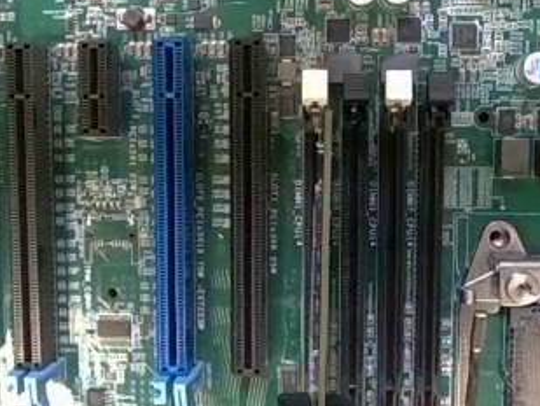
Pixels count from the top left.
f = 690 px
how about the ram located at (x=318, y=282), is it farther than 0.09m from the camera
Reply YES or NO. YES
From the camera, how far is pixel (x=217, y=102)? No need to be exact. 0.19m
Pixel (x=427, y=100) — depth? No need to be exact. 0.17m
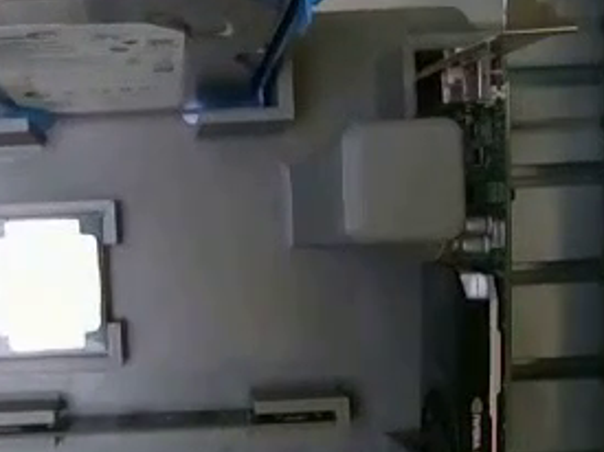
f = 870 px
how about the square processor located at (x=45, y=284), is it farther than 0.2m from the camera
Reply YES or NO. YES
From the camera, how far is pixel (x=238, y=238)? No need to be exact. 0.34m
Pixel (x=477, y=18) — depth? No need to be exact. 0.37m
